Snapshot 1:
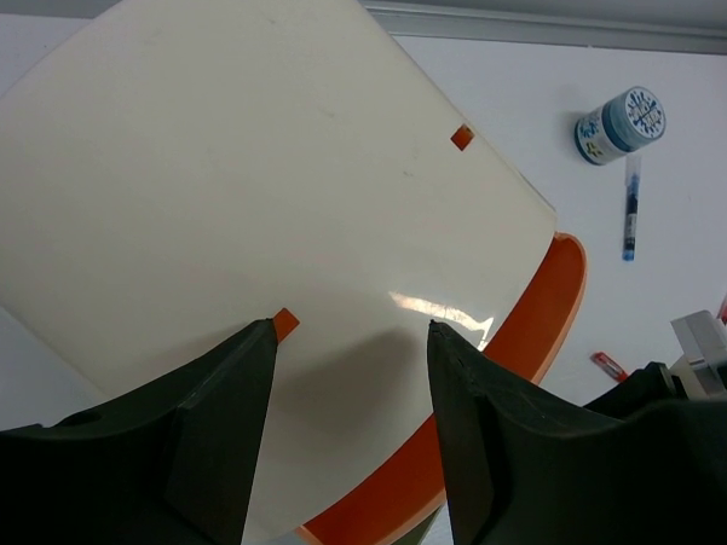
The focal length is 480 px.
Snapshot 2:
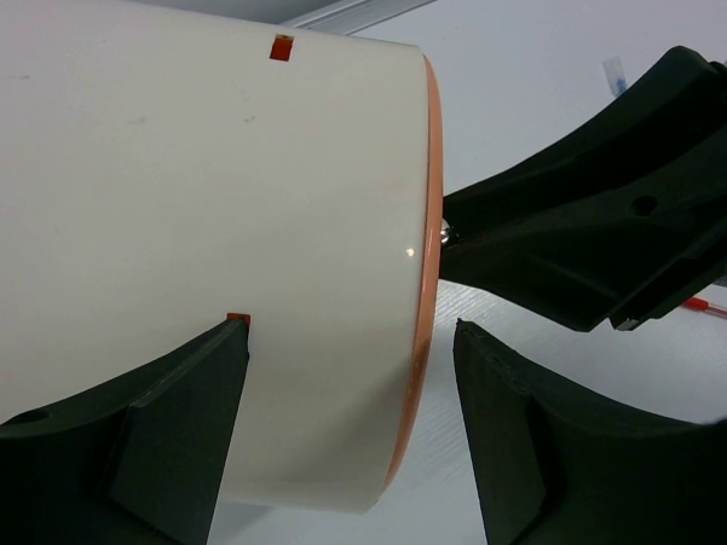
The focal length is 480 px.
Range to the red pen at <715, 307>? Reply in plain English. Estimated at 46.4 cm.
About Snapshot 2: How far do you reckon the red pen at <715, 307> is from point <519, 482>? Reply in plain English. 49.6 cm
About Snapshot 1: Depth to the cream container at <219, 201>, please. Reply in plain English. Roughly 14.8 cm from the viewpoint.
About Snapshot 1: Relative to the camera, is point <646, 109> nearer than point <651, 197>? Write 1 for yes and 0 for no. 1
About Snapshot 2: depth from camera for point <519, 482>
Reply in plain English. It's about 8.7 cm away.
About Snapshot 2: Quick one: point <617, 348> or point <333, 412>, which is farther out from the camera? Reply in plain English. Point <617, 348>.
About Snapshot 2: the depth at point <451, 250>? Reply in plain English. Maybe 18.9 cm.
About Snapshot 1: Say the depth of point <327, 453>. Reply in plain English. Point <327, 453> sits about 15.4 cm away.
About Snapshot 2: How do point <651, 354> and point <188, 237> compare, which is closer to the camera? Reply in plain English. That's point <188, 237>.
